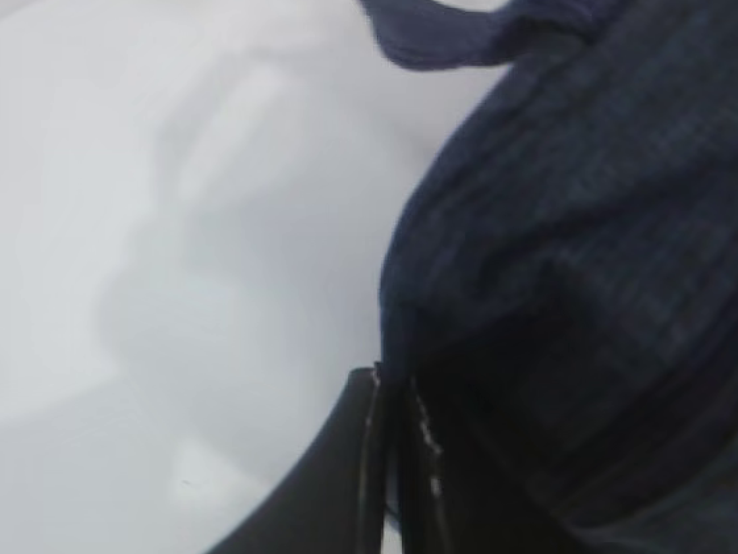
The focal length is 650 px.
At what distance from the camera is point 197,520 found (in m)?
0.20

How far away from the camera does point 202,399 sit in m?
0.22

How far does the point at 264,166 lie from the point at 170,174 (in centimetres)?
3.9

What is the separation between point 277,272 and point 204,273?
0.089 feet

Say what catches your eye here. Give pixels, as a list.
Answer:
- bag [591,242]

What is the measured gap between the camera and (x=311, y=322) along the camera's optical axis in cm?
23.1

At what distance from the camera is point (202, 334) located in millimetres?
231

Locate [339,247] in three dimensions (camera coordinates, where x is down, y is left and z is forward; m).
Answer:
(-0.011, 0.011, 0.244)

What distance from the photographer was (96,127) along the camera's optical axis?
285mm

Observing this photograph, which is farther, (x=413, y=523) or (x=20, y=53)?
(x=20, y=53)

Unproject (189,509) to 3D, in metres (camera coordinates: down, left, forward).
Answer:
(0.070, 0.054, 0.201)

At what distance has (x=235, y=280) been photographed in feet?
0.80

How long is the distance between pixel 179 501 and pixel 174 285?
0.08 meters

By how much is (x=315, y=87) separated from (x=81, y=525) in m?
0.19

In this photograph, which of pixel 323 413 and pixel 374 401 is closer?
pixel 374 401

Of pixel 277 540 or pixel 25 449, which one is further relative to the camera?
pixel 25 449

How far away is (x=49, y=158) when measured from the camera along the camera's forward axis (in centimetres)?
27.9

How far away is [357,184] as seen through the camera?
256 millimetres
